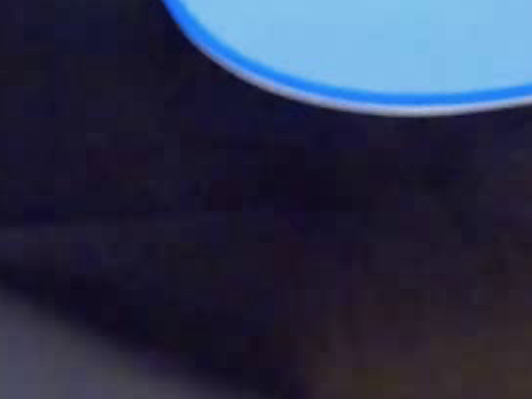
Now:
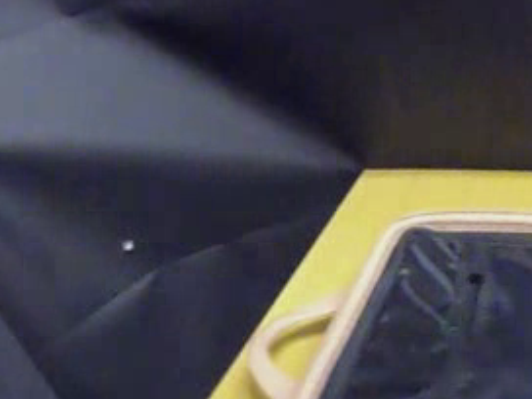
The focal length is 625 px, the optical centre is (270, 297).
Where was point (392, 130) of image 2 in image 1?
[339, 367]
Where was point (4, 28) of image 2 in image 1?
out of view
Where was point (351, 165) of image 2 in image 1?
out of view
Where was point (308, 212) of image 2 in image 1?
out of view
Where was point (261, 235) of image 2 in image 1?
out of view
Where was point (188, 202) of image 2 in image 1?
out of view
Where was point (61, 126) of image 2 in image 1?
out of view
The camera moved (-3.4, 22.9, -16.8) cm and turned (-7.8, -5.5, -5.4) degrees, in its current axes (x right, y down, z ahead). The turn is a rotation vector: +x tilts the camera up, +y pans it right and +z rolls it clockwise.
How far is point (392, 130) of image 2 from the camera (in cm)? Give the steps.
Match in image 1: (339, 367)
Lens distortion: too large to triangulate
Depth ~ 65.8 cm
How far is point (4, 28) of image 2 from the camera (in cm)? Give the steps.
Match in image 1: out of view, so can't triangulate
Depth ~ 57.4 cm
